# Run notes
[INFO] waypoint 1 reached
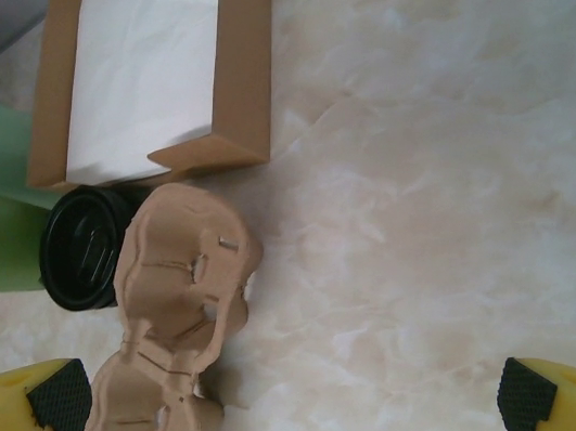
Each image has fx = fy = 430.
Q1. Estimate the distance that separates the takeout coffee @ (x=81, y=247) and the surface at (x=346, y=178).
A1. Around 8.2 in.

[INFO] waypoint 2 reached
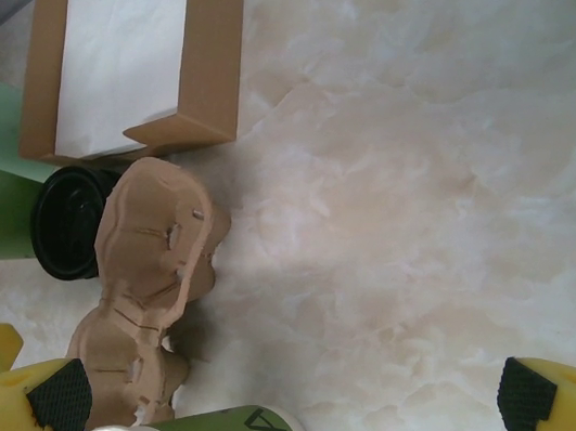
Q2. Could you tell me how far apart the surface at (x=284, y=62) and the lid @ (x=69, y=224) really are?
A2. About 8.6 in, straight-line.

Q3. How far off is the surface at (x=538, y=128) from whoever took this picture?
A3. 8.1 in from the camera.

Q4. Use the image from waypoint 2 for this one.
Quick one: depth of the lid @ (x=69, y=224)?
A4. It's roughly 13.9 in from the lens.

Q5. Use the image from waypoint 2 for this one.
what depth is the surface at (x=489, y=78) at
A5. Around 8.8 in.

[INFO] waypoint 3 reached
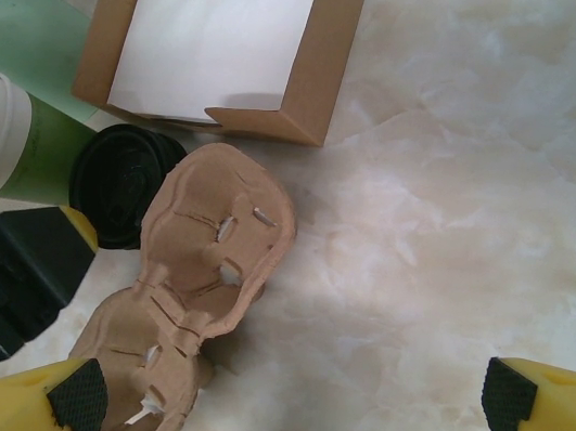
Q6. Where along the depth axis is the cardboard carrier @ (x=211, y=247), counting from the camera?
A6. Maybe 12.1 in.

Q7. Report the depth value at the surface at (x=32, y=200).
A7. Roughly 12.8 in.

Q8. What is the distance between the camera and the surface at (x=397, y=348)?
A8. Close to 9.2 in.

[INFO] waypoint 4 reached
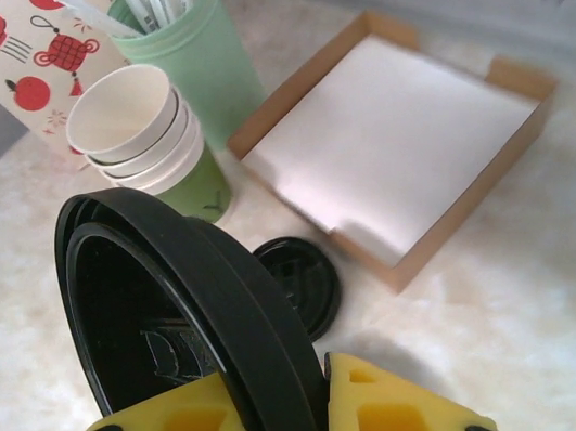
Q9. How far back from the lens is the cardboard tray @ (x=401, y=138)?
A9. The camera is 15.2 in from the cardboard tray @ (x=401, y=138).

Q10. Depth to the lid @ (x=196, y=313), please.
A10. Estimated at 2.4 in.

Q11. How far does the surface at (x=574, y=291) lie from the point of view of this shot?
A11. Close to 12.3 in.

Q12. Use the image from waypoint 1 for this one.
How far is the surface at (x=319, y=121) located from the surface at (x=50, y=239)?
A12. Looks like 8.6 in.

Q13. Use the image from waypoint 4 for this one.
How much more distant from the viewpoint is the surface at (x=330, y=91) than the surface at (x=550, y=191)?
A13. Estimated 3.4 in.

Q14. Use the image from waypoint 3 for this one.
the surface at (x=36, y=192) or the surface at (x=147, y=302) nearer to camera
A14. The surface at (x=147, y=302) is nearer.

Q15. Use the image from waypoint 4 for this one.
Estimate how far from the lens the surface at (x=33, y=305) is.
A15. It's roughly 18.0 in from the lens.

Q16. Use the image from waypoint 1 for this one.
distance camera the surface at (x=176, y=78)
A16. It's about 12.2 in away.

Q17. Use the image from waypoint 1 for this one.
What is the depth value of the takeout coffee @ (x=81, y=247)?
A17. I'd say 12.8 in.

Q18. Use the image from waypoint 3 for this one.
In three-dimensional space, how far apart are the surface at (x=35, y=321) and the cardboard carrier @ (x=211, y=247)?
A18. Somewhere around 4.8 in.

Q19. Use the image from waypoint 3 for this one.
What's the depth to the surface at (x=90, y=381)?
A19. That's 3.5 in.

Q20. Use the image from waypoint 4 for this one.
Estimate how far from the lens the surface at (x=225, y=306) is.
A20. I'd estimate 2.4 in.

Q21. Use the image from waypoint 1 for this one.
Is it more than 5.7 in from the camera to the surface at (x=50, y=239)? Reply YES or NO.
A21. YES

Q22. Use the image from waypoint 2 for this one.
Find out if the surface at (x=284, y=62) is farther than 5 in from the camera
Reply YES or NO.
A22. YES

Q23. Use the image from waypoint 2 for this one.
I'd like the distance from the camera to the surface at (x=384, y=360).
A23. It's about 9.1 in away.

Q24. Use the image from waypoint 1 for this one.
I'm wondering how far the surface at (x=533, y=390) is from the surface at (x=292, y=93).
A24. Roughly 9.6 in.

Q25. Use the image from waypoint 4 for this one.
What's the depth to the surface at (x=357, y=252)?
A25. It's roughly 13.2 in from the lens.

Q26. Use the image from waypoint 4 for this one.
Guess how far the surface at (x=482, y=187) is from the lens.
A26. It's about 13.5 in away.

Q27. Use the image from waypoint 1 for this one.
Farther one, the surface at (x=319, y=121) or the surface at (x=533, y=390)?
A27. the surface at (x=319, y=121)

